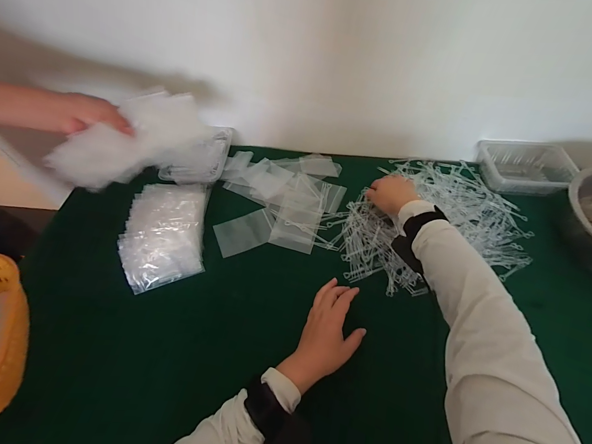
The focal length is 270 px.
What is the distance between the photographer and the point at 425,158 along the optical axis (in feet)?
2.193

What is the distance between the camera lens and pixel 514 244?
531 millimetres

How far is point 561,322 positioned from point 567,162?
33.7 centimetres

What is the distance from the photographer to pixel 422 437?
386mm

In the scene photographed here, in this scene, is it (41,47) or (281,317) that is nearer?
(281,317)

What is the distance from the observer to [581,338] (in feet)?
1.544

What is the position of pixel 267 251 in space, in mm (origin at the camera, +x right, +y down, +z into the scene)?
(-54, 57, 516)

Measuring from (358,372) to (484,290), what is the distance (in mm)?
274

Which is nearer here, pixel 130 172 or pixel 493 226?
pixel 130 172

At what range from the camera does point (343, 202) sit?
58.6 centimetres

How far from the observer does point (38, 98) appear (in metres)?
0.437

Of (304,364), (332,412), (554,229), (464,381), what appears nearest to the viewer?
(464,381)

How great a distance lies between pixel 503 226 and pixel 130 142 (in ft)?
2.345

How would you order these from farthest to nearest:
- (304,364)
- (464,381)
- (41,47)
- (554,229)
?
(41,47), (554,229), (304,364), (464,381)

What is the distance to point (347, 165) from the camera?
0.654 m

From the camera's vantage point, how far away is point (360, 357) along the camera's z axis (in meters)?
0.481

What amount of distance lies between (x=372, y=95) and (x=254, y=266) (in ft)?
1.611

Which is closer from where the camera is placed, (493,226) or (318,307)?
(318,307)

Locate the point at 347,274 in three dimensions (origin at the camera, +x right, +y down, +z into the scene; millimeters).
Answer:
(93, 95, 491)

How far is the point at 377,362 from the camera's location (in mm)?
463

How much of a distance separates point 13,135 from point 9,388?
72.5cm

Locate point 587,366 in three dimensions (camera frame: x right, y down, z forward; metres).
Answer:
(0.486, 0.241, 0.453)

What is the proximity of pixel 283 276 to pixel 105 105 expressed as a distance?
417mm
